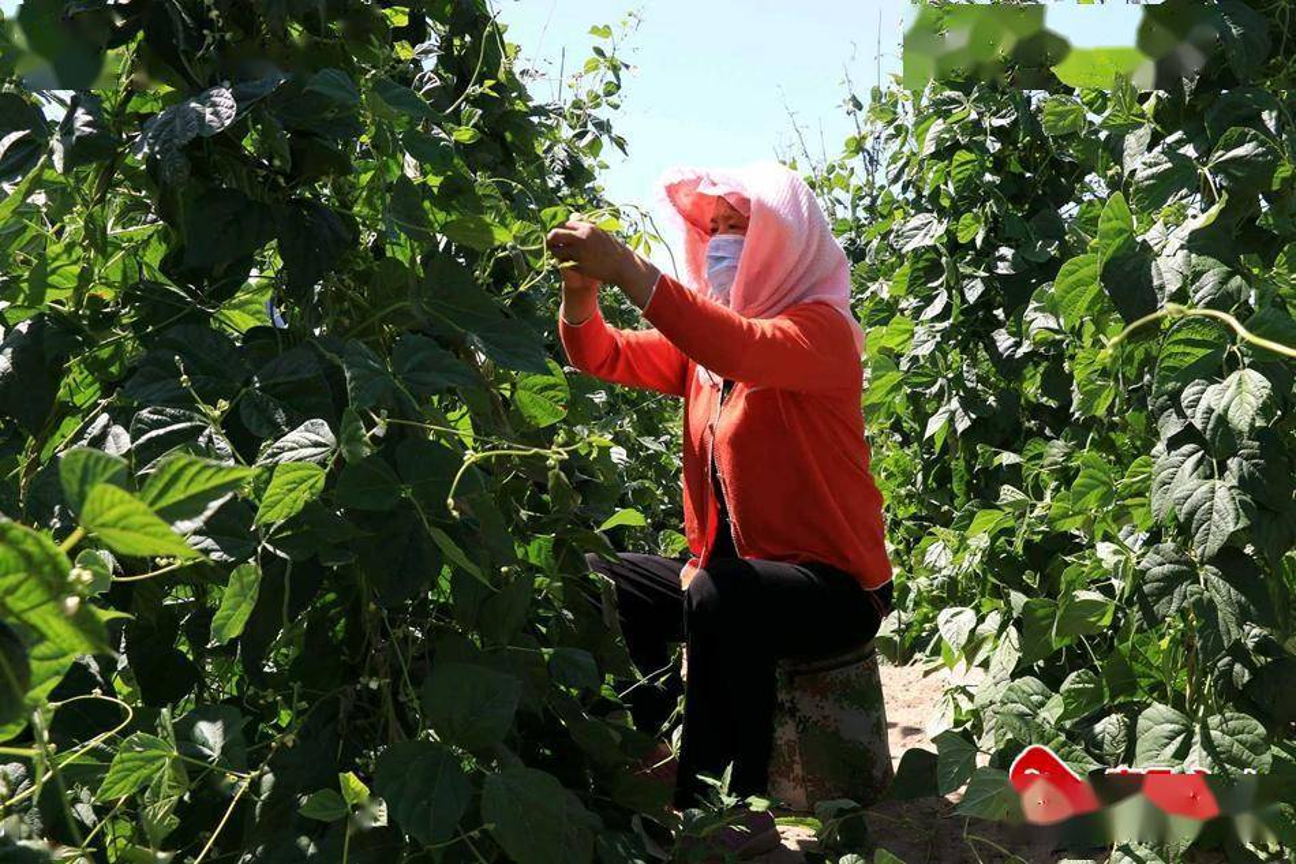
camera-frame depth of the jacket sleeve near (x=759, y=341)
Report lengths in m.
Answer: The depth is 3.512 metres.
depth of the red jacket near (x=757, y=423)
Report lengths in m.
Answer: The depth is 3.729 metres.
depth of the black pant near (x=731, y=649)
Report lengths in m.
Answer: The depth is 3.484 metres.
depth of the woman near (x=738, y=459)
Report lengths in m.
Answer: The depth is 3.731 metres.
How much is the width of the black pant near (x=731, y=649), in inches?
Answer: My estimate is 17.3 inches.
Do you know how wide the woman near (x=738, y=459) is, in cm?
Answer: About 53.3 centimetres across.
